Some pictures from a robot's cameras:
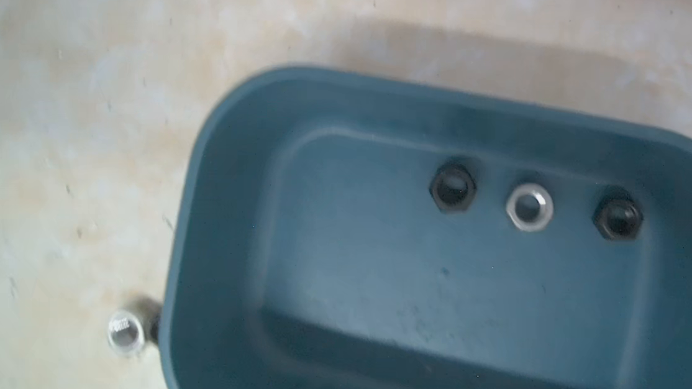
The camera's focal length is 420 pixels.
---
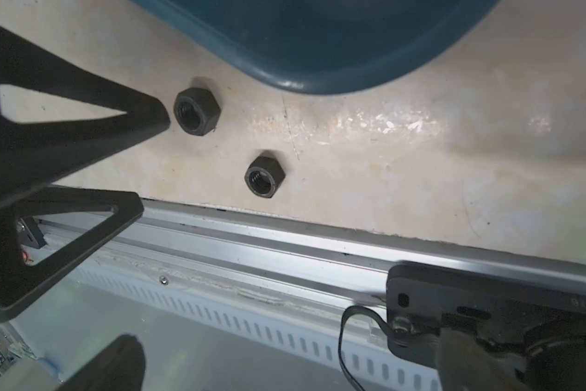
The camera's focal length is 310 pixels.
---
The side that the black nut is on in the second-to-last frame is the right.
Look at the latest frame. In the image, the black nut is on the left.
